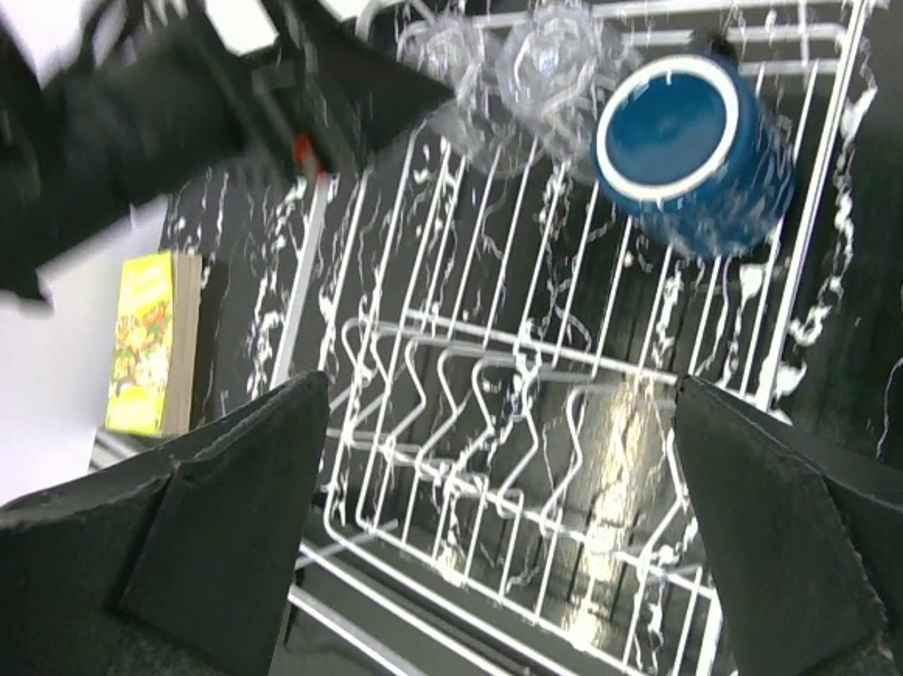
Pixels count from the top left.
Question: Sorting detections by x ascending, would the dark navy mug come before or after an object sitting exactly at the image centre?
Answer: after

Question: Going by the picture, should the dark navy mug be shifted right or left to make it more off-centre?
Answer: right

